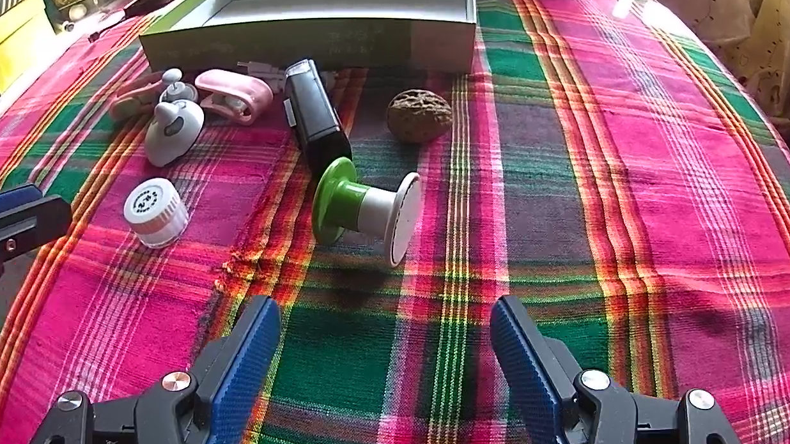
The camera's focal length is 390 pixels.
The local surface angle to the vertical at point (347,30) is 0°.
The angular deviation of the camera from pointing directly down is 38°.
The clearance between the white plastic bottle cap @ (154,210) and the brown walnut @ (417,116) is 100mm.
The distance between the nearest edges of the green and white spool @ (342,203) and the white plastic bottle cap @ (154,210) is 66mm.
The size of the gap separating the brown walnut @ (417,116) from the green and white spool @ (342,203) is 41mm.
